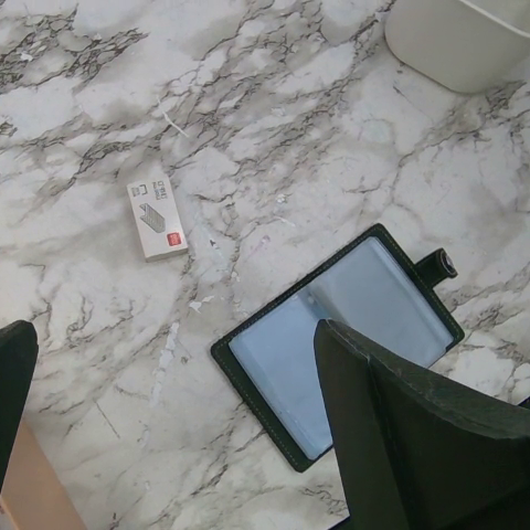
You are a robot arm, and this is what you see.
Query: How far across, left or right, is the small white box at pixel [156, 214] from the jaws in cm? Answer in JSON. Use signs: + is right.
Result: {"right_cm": -2.2}
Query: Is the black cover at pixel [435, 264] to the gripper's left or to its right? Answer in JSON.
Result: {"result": "right"}
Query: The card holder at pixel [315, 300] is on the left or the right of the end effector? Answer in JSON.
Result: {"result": "right"}
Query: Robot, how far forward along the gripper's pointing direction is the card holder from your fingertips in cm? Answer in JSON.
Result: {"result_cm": 11.6}
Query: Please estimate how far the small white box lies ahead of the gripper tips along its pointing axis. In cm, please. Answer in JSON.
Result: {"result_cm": 15.7}
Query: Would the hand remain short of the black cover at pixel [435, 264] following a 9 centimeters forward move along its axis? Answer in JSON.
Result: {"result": true}
